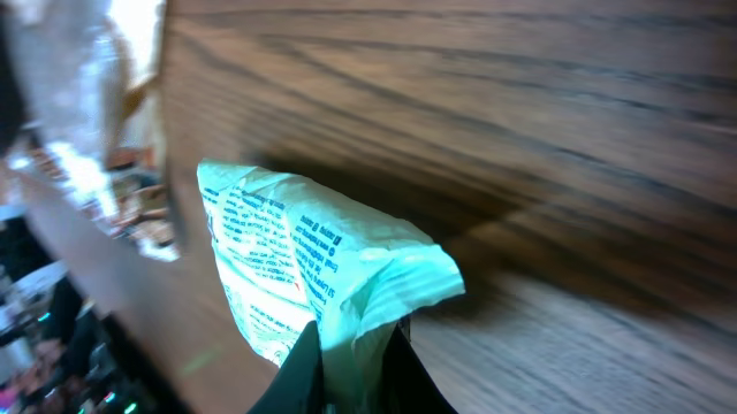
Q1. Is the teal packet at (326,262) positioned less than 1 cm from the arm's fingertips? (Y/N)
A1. N

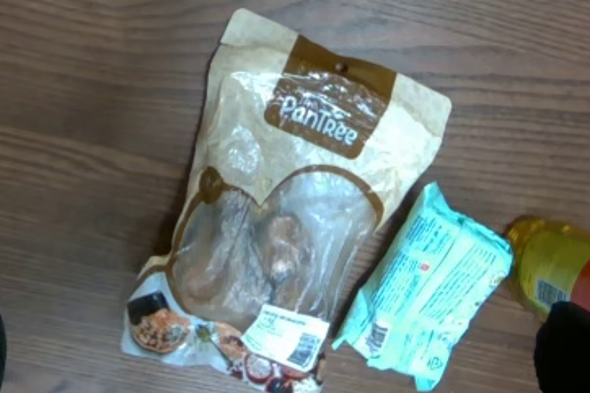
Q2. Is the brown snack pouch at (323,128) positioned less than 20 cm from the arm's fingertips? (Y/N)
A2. N

